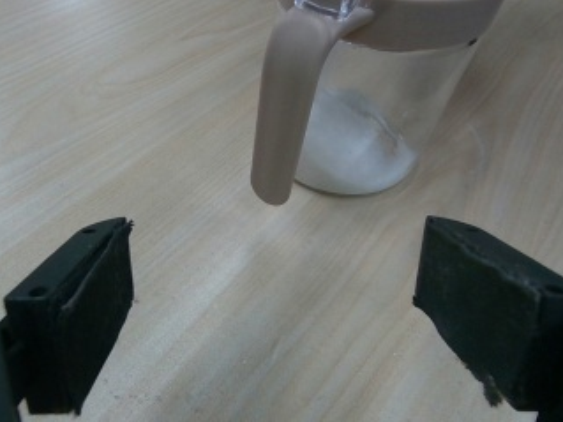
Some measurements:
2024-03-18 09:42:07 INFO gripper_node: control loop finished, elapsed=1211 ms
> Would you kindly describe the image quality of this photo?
The photo looks a little soft and grainy, but the main shapes are easy to make out.
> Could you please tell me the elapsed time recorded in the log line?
1211 ms
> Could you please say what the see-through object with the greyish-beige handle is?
A clear jug or pitcher
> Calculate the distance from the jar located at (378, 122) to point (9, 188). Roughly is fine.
about 7 inches
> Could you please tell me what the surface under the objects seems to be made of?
It seems to be made of light wood, or a material with a wood-grain finish.
